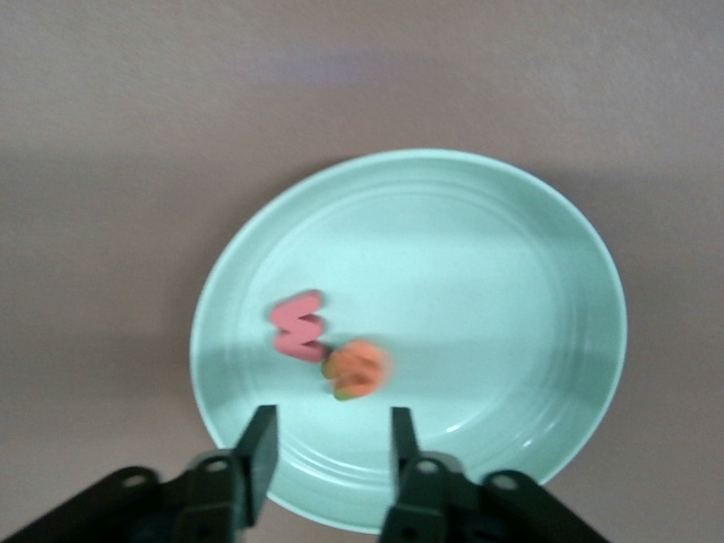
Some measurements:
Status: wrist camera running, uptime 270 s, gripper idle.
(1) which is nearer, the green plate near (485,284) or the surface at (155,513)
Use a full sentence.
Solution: Comparing the green plate near (485,284) and the surface at (155,513), the smaller distance from the camera belongs to the surface at (155,513).
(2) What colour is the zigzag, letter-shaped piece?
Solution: Pink
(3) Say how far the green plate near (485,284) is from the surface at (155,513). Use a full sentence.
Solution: The real-world distance between the green plate near (485,284) and the surface at (155,513) is approximately 16.1 cm.
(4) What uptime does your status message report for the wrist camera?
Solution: The reported uptime is 270 s.
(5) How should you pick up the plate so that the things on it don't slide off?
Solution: Grip the rim, keep it level
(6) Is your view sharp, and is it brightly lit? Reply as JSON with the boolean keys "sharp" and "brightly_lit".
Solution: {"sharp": false, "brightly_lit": false}
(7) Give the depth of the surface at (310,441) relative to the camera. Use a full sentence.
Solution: Seen from the camera, the surface at (310,441) lies at a depth of 23.2 cm.
